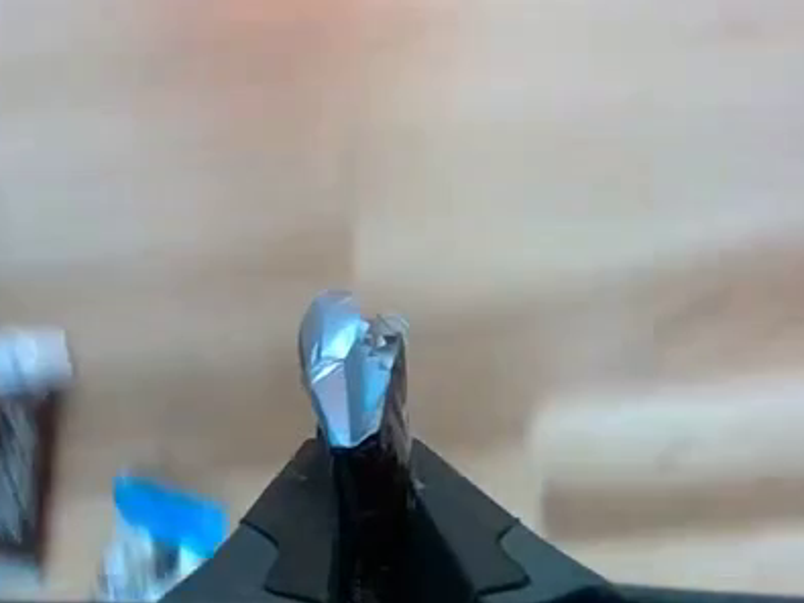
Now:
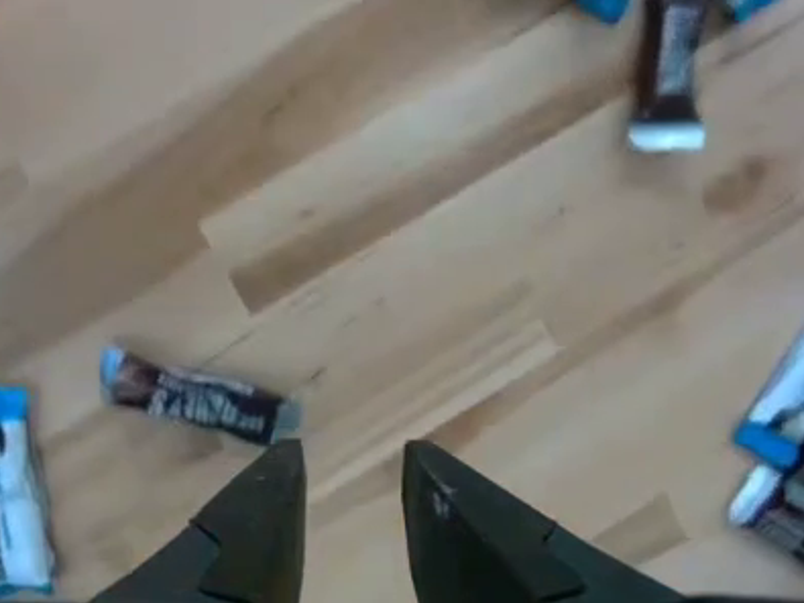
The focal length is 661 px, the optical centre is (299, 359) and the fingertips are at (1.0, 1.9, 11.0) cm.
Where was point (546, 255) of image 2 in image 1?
out of view
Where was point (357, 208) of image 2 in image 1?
[745, 476]
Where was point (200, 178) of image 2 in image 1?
[553, 355]
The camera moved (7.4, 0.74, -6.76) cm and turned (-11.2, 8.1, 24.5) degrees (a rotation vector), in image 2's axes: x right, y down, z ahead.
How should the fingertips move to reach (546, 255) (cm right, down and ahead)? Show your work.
Match in image 1: out of view, so can't triangulate
Depth ~ 29.3 cm
Right of the camera = (x - centre x) * depth / focal length = (546 - 299) * 29.3 / 661 = 10.9 cm
Down from the camera = (y - centre y) * depth / focal length = (255 - 359) * 29.3 / 661 = -4.6 cm
From the fingertips = (right, down, depth) - fingertips = (10.9, -4.6, 29.3) - (1.0, 1.9, 11.0) = (9.9, -6.5, 18.3) cm
Between the fingers? no
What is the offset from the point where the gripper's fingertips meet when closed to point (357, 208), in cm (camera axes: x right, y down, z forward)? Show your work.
Match in image 1: (745, 476)
Lens distortion: small
Without the rotation = (745, 476) rotated by (11.2, -8.1, -24.5) degrees = (608, 183)
Parallax in x = 608 - 357 = 251 px
Pixels from centre = 608 - 299 = 309 px
Depth = (focal length * move right - pixels from centre * move ahead) / parallax = (661 * 7.4 - 309 * (-6.76)) / 251 = (4891.4 - (-2088.84)) / 251 = 6980.24 / 251 = 27.8 cm
Right of the camera = (x - centre x) * depth / focal length = (357 - 299) * 27.8 / 661 = 2.4 cm
Down from the camera = (y - centre y) * depth / focal length = (208 - 359) * 27.8 / 661 = -6.4 cm
From the fingertips = (right, down, depth) - fingertips = (2.4, -6.4, 27.8) - (1.0, 1.9, 11.0) = (1.4, -8.3, 16.8) cm
Between the fingers? no
